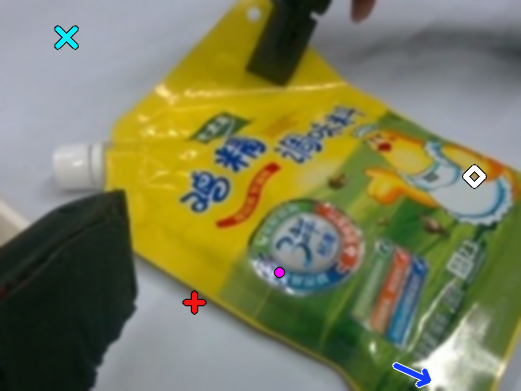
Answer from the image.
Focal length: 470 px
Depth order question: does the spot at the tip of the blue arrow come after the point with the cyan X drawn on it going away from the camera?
no
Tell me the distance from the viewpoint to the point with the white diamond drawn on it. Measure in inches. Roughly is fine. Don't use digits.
eight inches
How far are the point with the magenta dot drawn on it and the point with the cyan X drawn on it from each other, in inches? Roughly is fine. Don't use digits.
ten inches
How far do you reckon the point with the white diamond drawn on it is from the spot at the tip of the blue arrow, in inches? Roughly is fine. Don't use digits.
four inches
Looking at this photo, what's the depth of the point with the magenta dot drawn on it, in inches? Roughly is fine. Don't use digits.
six inches
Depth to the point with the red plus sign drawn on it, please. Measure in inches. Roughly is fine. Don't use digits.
seven inches
